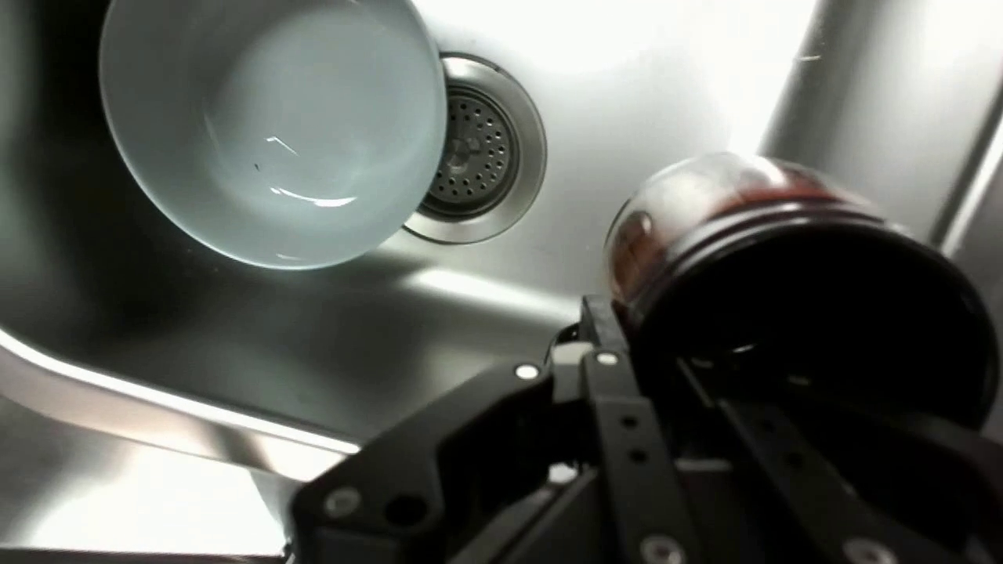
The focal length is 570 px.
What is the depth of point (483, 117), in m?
0.362
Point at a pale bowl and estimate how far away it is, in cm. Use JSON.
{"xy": [298, 157], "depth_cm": 37.2}
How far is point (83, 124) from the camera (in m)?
0.316
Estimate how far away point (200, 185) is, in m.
0.354
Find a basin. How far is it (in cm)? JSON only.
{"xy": [548, 262], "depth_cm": 38.5}
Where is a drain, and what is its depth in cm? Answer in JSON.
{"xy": [475, 157], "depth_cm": 37.0}
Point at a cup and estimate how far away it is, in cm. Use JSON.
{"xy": [704, 195], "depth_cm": 15.5}
